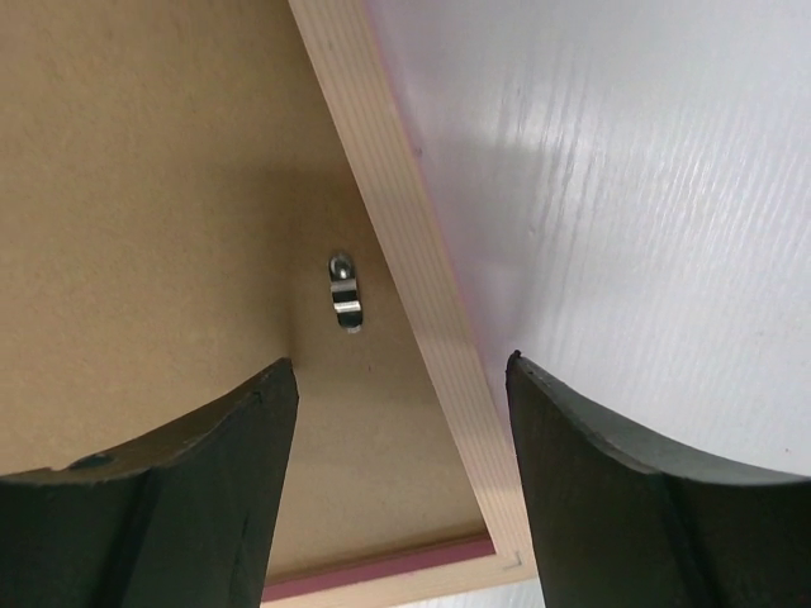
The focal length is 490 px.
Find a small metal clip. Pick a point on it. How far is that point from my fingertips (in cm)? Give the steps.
Where the fingertips would meet: at (404, 373), depth ≈ 14.9 cm
Small metal clip: at (342, 266), depth ≈ 14.1 cm
Ahead = object depth - fingertip depth = 14.1 - 14.9 = -0.8 cm
Right of the fingertips ≈ -1.8 cm
Down from the fingertips ≈ -3.1 cm
Straight-line distance = sqrt(ahead^2 + right^2 + down^2) = sqrt((-0.8)^2 + (-1.8)^2 + (-3.1)^2) = 3.7 cm
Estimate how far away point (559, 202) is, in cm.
14.1
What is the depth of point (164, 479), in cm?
6.8
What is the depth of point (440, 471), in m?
0.173
